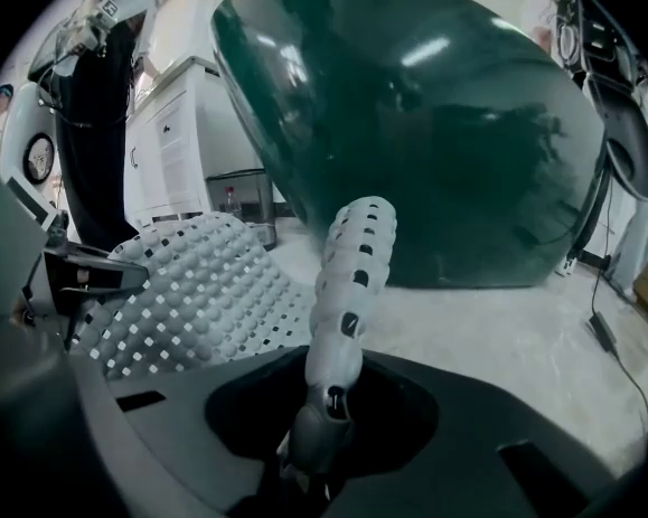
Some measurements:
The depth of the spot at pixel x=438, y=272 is 316 mm.
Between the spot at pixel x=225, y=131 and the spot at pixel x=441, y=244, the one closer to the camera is the spot at pixel x=441, y=244.
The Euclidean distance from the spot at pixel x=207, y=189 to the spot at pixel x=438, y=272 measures 793 mm.
